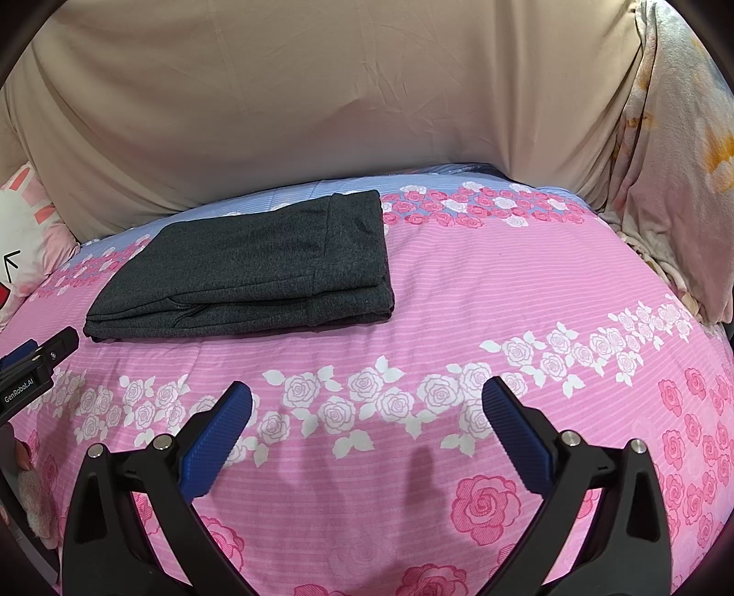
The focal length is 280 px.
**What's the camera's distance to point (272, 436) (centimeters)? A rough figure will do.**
14 cm.

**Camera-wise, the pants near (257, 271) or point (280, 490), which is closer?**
Point (280, 490).

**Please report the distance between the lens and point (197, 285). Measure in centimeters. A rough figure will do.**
19 cm.

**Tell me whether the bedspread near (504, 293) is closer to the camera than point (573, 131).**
Yes.

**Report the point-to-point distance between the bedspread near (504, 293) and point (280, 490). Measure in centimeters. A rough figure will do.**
22 cm.

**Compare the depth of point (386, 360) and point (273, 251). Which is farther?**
Point (273, 251).

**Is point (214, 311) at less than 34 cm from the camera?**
Yes.

